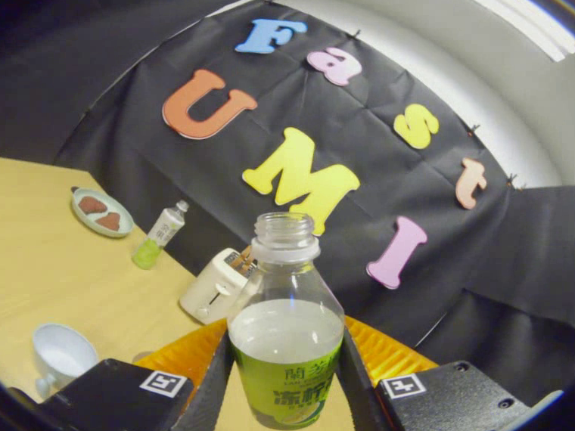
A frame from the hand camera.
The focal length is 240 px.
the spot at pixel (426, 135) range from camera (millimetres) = 869
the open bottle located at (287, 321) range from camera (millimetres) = 99
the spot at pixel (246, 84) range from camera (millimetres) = 776
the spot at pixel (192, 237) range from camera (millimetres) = 739
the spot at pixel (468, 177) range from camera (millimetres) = 870
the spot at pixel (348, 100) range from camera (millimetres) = 838
